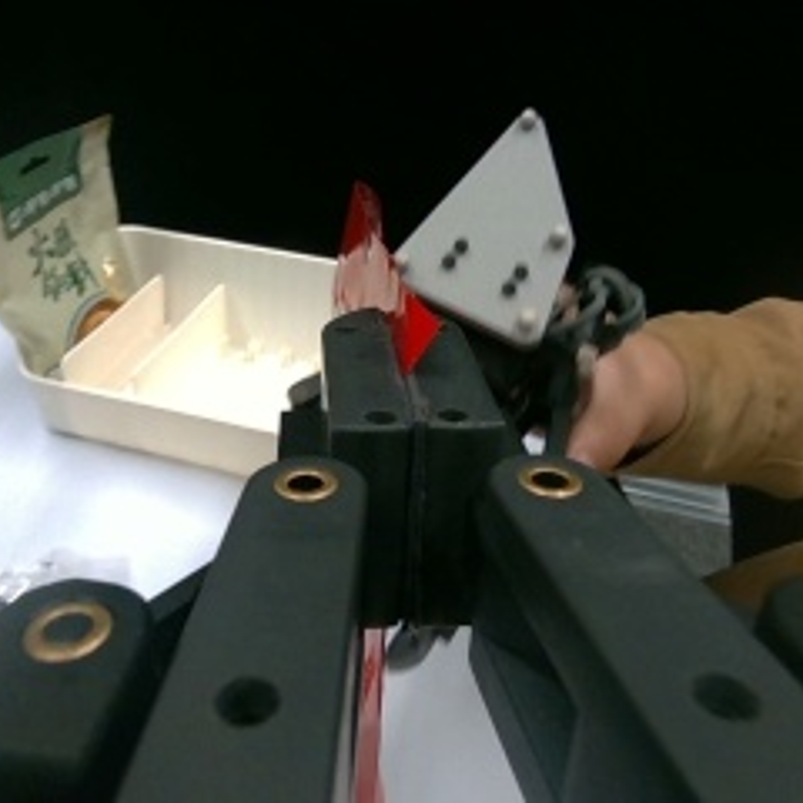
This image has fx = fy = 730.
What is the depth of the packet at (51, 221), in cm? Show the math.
Actual size ≈ 12.3 cm
Opposite edges: (17, 148), (97, 321)
Size in the image = √((97 - 17)² + (321 - 148)²) = 191 px
Distance from the camera = focal length · actual size / size in the image = 730 · 12.3 / 191 = 47.0 cm
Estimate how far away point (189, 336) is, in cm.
50.4
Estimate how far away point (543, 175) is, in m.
0.228
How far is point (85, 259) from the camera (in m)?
0.488
